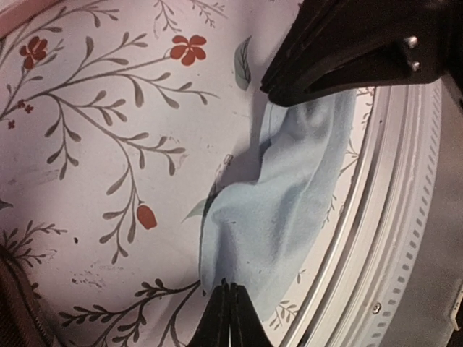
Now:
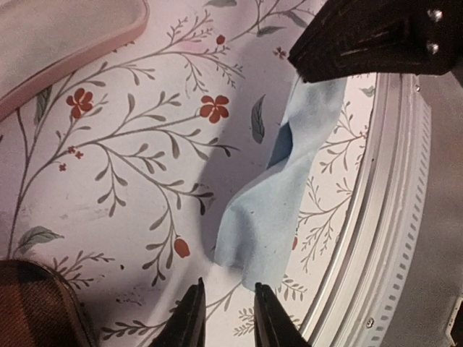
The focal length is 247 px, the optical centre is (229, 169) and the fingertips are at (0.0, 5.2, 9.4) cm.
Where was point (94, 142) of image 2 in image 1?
[45, 93]
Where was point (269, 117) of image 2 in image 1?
[255, 61]
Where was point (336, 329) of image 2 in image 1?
[338, 315]
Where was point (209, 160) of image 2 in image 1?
[180, 109]
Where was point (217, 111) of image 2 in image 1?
[191, 53]
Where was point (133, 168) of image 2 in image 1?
[88, 120]
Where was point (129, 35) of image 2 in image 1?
out of view
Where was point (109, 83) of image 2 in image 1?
[66, 27]
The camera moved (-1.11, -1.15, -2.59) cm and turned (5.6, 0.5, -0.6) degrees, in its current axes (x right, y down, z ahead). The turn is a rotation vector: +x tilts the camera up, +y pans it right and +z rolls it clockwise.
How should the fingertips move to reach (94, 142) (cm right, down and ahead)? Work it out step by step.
Match in image 1: (45, 93)
Lens distortion: too large to triangulate
Depth ≈ 10.9 cm
Right of the camera ≈ -6.7 cm
Down from the camera ≈ -1.3 cm
Offset = (right, down, depth) - fingertips = (-6.7, -1.3, 10.9) - (0.0, 5.2, 9.4) = (-6.7, -6.5, 1.5) cm
Between the fingers? no
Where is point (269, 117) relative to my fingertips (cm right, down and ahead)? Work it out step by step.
Match in image 1: (255, 61)
Lens distortion: too large to triangulate
Depth ≈ 14.9 cm
Right of the camera = (x - centre x) · depth / focal length = (269 - 229) · 14.9 / 247 = 2.4 cm
Down from the camera = (y - centre y) · depth / focal length = (117 - 169) · 14.9 / 247 = -3.1 cm
Offset = (right, down, depth) - fingertips = (2.4, -3.1, 14.9) - (0.0, 5.2, 9.4) = (2.4, -8.3, 5.5) cm
Between the fingers? no
